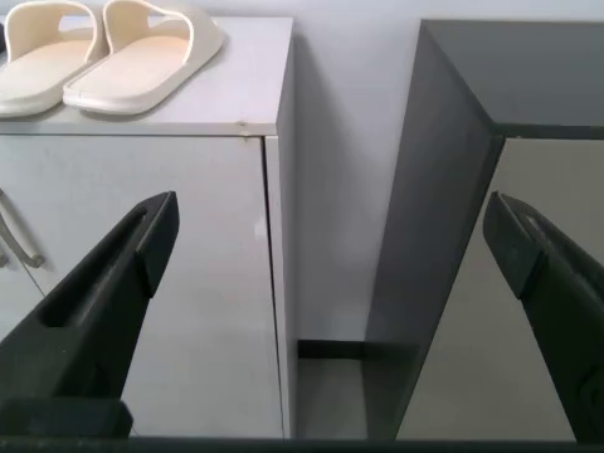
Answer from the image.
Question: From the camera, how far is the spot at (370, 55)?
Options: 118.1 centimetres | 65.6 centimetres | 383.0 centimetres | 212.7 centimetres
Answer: 65.6 centimetres

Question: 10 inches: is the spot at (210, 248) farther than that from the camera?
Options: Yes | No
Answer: Yes

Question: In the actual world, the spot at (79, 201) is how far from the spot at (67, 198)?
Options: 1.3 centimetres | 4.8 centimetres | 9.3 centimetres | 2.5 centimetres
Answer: 1.3 centimetres

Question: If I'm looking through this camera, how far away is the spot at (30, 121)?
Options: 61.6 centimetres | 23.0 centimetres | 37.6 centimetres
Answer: 37.6 centimetres

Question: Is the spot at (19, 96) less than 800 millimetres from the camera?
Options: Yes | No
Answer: Yes

